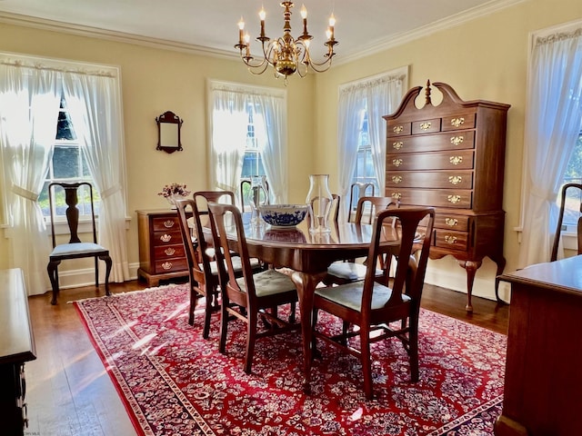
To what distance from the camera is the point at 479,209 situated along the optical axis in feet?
11.1

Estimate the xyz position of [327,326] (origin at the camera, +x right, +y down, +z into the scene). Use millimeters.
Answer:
(278, 819, 3059)

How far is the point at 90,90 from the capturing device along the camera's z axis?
4.12 m

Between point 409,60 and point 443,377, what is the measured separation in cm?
339

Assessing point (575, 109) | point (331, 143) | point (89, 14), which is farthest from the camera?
point (331, 143)

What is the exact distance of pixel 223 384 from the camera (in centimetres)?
218

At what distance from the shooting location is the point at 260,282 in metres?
2.51

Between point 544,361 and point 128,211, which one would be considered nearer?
point 544,361

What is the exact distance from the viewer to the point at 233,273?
241cm

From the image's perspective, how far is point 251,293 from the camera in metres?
2.26

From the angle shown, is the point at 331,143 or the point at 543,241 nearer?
the point at 543,241

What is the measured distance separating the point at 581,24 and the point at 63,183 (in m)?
4.56

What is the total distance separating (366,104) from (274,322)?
3196 mm

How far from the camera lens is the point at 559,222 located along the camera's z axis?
121 inches

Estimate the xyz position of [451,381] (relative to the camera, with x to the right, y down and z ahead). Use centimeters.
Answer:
(87, 89, 220)

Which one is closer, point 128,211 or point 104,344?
point 104,344

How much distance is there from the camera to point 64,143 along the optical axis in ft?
13.5

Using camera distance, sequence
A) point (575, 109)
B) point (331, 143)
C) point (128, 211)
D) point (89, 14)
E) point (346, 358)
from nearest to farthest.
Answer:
point (346, 358)
point (575, 109)
point (89, 14)
point (128, 211)
point (331, 143)

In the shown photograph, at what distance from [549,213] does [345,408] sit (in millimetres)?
2465

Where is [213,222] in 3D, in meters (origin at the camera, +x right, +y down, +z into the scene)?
(-0.46, 0.03, 2.40)

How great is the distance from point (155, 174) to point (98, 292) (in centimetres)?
143

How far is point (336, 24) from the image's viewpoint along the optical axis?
405cm

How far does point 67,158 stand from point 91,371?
2.60m
